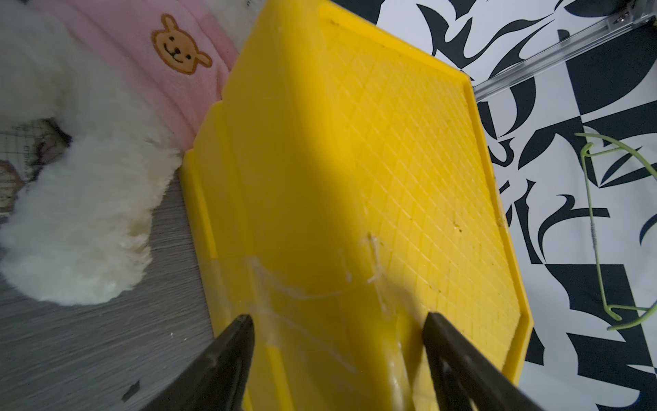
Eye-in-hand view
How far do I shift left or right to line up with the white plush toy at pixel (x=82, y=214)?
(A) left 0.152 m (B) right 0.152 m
A
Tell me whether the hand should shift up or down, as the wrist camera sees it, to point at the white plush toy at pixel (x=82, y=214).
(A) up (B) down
A
